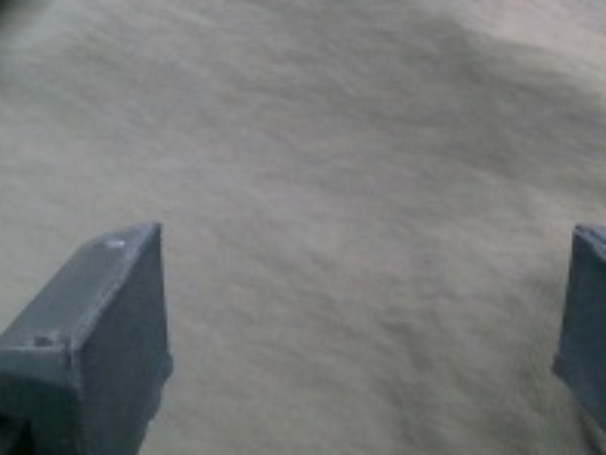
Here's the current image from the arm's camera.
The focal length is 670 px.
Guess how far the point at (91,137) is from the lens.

Approx. 15.7cm.

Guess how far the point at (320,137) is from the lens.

Approx. 15.2cm.

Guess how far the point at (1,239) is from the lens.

Approx. 14.8cm.

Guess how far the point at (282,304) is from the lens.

Approx. 13.6cm.

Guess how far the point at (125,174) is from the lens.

Approx. 15.2cm.

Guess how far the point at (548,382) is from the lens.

Approx. 12.3cm.

